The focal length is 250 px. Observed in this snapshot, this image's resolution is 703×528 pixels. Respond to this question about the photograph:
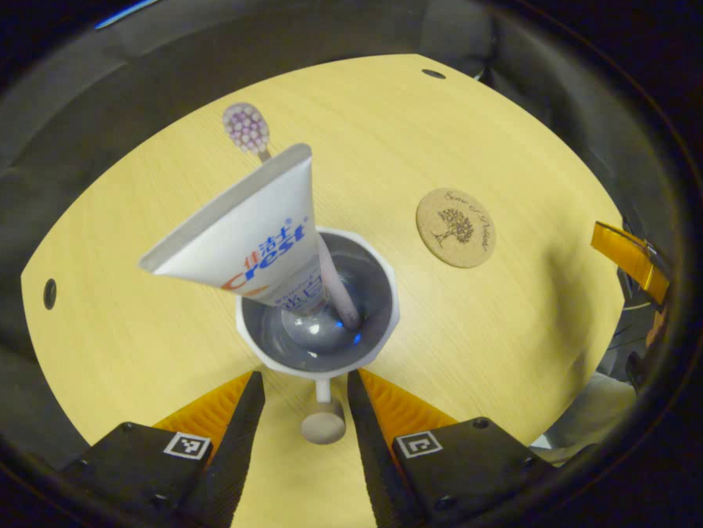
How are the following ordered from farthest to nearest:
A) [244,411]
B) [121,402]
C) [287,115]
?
[287,115] > [121,402] > [244,411]

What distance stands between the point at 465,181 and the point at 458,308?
19.3 cm

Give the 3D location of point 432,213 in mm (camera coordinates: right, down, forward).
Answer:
(99, -68, 282)

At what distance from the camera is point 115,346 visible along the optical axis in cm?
19.7

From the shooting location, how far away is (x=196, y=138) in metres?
0.298

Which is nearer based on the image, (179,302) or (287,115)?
(179,302)

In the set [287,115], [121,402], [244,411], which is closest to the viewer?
[244,411]

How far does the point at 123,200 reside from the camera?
259mm

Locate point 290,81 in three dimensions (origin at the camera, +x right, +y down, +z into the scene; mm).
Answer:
(-96, -413, 355)

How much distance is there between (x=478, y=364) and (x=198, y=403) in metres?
0.271

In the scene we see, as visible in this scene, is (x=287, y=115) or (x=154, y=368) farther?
(x=287, y=115)

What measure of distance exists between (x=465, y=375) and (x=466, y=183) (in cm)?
27.1

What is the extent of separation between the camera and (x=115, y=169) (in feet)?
0.909

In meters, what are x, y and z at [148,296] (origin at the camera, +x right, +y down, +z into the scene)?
(-0.244, 0.045, 0.224)

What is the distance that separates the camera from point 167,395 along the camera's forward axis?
19.0 cm

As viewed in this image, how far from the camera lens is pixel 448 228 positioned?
0.909 ft

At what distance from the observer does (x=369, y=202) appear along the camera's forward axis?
28.0 centimetres

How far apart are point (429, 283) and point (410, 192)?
4.99 inches

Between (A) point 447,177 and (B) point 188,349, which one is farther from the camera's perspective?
(A) point 447,177

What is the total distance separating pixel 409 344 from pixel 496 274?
0.144 m

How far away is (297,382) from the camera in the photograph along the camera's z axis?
0.215 m

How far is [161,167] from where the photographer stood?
27.9cm

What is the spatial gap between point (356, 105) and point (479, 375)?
46.9 cm
